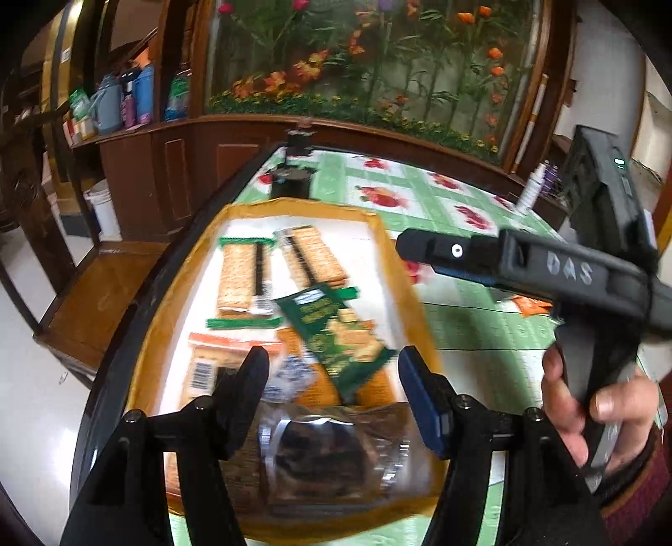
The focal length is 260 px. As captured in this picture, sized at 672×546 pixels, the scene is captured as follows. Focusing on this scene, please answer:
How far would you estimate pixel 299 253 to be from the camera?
254 millimetres

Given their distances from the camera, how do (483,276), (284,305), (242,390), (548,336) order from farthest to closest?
(548,336) → (284,305) → (483,276) → (242,390)

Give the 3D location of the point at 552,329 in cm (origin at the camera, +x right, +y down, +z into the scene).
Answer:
(31.7, 6.8, 26.9)

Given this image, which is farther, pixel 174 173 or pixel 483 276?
pixel 174 173

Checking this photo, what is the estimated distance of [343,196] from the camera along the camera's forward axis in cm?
41.8

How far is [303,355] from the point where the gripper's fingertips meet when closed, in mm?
55

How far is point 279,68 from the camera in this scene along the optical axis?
2.980 feet

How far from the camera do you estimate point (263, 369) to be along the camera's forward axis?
107 mm

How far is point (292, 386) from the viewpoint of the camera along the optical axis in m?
0.15

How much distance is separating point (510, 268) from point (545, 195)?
1757 mm

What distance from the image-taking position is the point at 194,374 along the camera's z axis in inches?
5.72

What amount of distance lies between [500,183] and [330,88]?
112.0cm

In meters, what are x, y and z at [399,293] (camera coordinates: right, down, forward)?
(0.059, 0.010, 0.228)

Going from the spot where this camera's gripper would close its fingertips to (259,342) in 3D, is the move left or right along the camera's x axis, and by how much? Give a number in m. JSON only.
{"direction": "left", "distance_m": 0.056}

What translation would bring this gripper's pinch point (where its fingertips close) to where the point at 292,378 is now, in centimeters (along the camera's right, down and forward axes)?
(-2.5, 2.3, 1.7)

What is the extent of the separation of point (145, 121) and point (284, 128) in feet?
2.67

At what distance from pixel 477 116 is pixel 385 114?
1.858ft

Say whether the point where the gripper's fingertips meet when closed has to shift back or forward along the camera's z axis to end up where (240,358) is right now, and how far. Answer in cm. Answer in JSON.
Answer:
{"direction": "forward", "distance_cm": 3.3}

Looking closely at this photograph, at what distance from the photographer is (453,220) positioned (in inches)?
17.26

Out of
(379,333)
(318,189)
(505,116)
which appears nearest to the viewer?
(379,333)

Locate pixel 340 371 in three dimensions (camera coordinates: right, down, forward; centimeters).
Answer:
(0.4, 5.9, 16.5)

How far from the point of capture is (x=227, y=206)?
0.896ft

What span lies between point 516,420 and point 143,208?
166.7 cm

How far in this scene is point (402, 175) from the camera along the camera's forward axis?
1.855ft

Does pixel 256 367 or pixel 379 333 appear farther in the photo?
pixel 379 333

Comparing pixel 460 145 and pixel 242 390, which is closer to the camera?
pixel 242 390

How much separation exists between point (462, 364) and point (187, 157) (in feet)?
4.89
